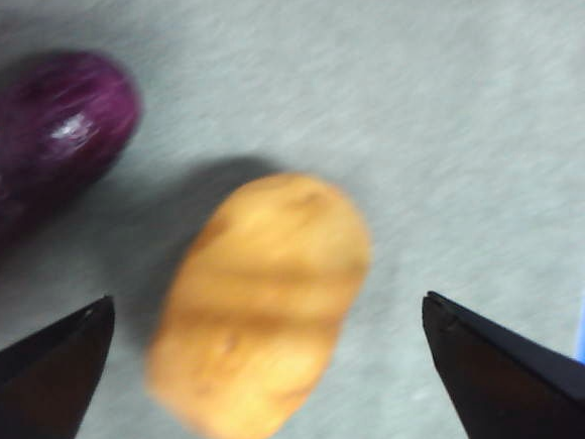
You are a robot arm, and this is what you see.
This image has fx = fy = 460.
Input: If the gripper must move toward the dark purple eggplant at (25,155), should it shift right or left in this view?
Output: left
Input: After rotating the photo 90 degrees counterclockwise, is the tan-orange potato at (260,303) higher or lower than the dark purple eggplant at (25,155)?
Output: higher
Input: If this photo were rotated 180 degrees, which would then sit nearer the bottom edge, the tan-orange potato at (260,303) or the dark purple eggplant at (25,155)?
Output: the dark purple eggplant
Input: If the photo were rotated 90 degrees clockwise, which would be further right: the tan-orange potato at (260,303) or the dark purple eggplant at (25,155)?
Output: the dark purple eggplant
